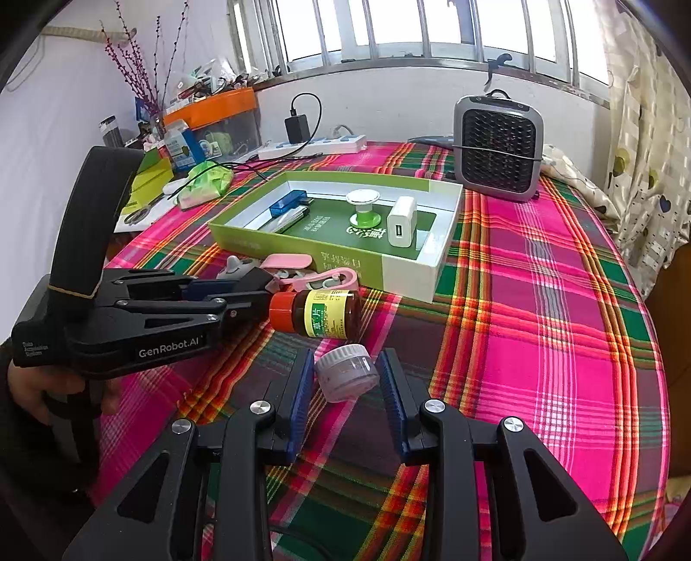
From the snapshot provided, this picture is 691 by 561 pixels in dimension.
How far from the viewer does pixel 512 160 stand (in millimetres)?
245

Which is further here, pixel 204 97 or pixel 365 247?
pixel 204 97

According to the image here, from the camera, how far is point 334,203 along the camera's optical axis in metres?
0.32

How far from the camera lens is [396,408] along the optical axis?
77 mm

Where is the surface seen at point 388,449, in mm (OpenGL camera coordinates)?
(23, -83, -118)

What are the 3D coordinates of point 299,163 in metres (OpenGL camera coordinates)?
(-0.090, 0.256, -0.491)

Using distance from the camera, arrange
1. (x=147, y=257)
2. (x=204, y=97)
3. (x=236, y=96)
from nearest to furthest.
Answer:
(x=147, y=257)
(x=204, y=97)
(x=236, y=96)

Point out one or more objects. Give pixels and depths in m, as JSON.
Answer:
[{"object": "ribbed lid", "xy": [344, 354], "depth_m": 0.116}]

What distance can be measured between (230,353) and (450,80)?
2.399 feet

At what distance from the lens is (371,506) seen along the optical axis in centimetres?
9.7

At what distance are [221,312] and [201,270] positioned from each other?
0.491ft

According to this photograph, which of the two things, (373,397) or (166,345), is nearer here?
(166,345)

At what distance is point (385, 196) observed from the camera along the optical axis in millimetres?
301

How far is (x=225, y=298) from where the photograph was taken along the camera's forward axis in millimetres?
164

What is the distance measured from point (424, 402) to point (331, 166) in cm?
44.4

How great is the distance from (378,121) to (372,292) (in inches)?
24.68

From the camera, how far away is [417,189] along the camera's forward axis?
0.904ft

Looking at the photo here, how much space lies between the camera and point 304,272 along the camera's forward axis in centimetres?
20.4
